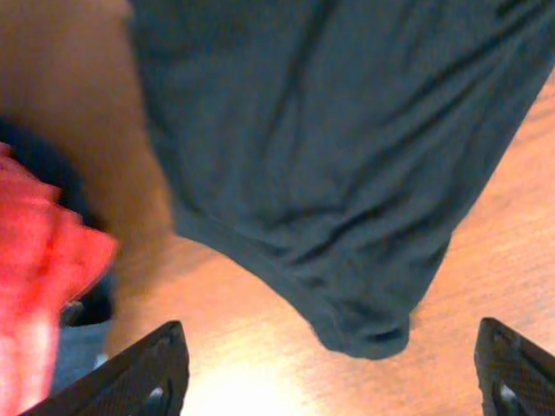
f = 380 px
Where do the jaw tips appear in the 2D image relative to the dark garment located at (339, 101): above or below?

below

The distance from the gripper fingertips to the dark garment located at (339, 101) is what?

~8.9 in

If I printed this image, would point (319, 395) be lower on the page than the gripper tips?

yes

